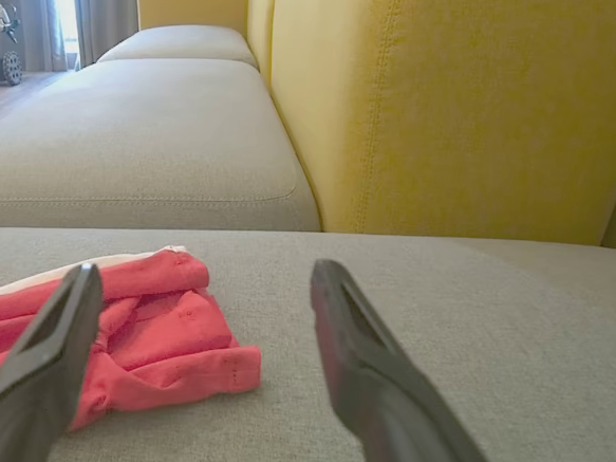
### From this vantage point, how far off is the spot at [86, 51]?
About 340.6 centimeters.

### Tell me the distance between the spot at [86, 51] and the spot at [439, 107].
That's roughly 347.3 centimeters.

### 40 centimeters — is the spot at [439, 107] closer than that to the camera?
No.

